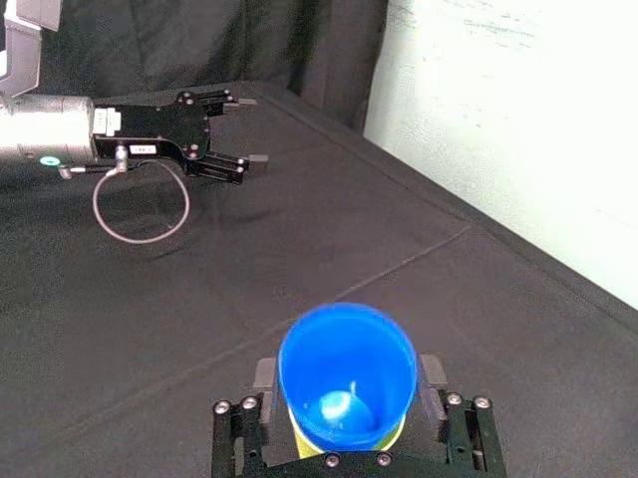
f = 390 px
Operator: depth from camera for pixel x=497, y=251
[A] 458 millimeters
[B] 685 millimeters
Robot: [A] 458 millimeters
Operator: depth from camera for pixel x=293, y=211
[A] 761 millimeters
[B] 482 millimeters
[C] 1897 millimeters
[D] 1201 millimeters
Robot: [B] 482 millimeters
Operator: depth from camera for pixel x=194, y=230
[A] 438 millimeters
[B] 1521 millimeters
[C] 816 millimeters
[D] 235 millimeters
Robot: [A] 438 millimeters
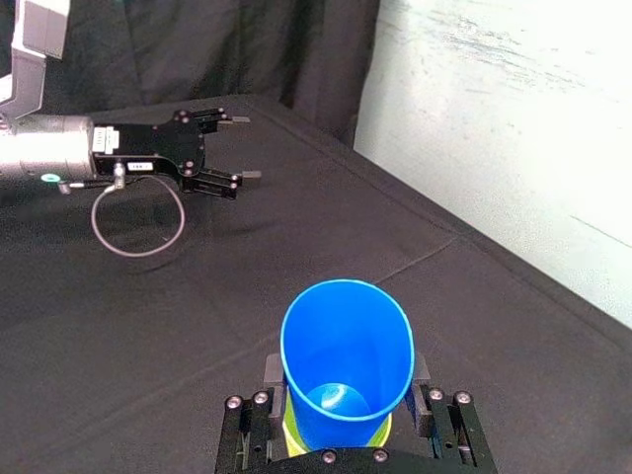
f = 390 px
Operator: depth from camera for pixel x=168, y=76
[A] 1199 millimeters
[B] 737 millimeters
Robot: [B] 737 millimeters
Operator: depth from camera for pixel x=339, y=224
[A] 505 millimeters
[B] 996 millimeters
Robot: [A] 505 millimeters
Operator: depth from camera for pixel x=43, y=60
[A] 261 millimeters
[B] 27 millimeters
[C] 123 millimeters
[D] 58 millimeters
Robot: [A] 261 millimeters
